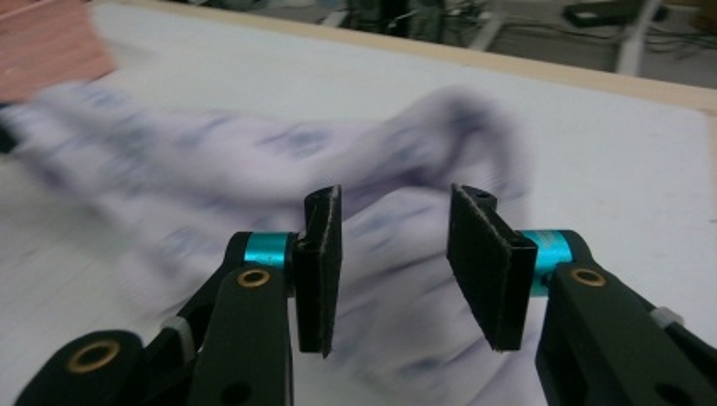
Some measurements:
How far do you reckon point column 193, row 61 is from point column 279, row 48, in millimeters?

Approximately 99 mm.

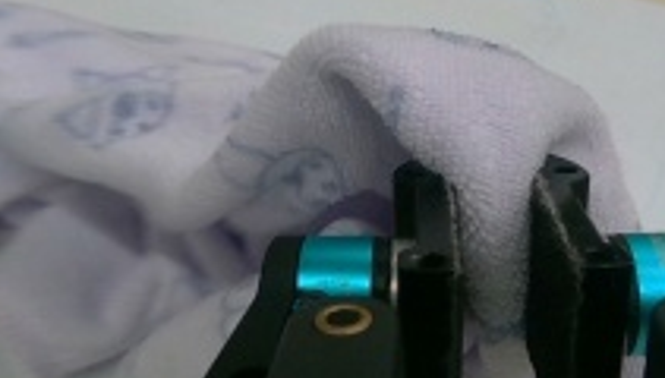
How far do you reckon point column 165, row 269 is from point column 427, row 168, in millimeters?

Approximately 131 mm.

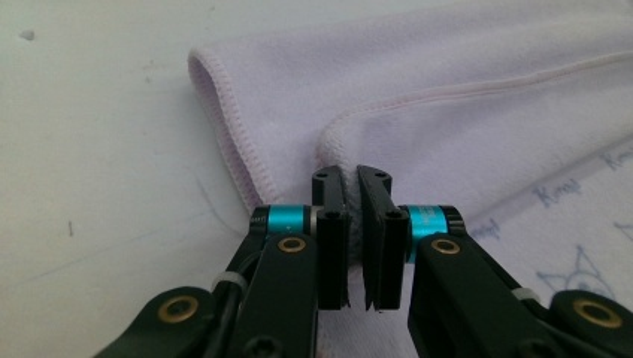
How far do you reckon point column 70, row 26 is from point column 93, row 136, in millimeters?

Approximately 69 mm.

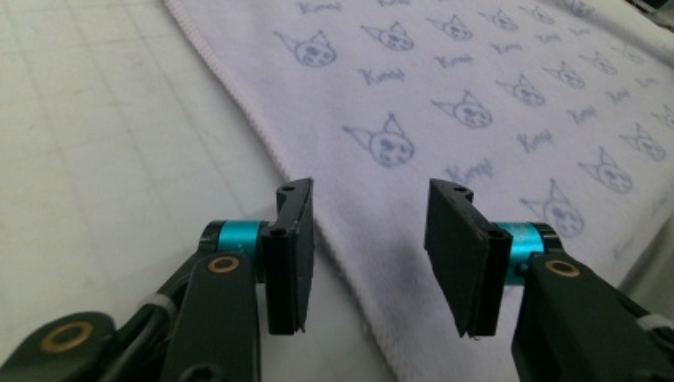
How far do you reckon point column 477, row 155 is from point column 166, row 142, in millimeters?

Approximately 129 mm.

